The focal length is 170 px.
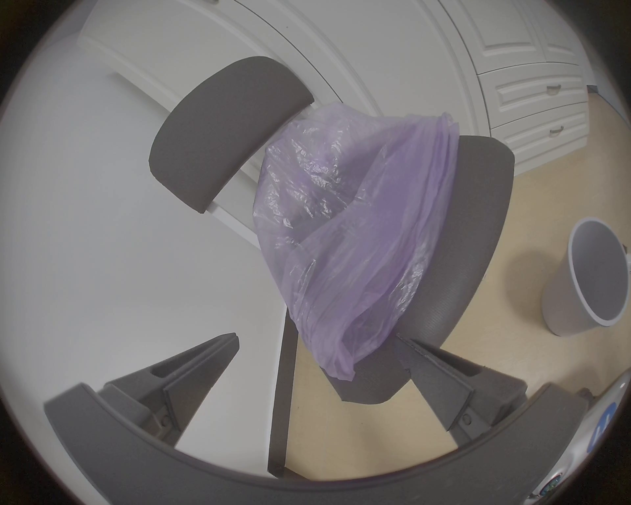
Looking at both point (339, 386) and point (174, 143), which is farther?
point (174, 143)

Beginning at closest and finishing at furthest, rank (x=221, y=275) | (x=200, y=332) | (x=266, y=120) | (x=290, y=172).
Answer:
(x=290, y=172), (x=266, y=120), (x=200, y=332), (x=221, y=275)

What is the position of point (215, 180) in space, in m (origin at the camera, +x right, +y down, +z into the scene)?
(-0.200, -0.148, 0.297)

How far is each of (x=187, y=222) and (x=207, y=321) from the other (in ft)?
1.215

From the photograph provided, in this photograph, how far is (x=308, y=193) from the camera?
18.5 centimetres

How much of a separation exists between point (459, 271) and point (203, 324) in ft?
2.116

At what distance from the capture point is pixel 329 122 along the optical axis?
0.646 ft

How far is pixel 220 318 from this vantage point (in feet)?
1.754

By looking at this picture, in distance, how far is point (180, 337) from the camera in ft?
1.213

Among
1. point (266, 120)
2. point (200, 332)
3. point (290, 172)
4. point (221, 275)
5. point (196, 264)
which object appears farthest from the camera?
point (221, 275)

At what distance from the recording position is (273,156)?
0.607 feet

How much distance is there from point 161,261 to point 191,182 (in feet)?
1.111

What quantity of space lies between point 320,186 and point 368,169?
2.75 inches

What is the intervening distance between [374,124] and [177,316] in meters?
0.657

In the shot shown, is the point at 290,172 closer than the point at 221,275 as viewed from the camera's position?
Yes

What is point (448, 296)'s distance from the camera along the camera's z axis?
119mm

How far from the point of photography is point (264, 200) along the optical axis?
178 millimetres

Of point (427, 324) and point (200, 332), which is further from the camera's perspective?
point (200, 332)

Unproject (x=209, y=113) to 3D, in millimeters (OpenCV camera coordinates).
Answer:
(-213, -283, 247)

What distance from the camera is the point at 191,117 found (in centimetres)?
23.5

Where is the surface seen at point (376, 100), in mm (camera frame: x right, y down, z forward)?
(162, -407, 342)

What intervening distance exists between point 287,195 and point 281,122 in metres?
0.280

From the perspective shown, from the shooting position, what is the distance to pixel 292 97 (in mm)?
306
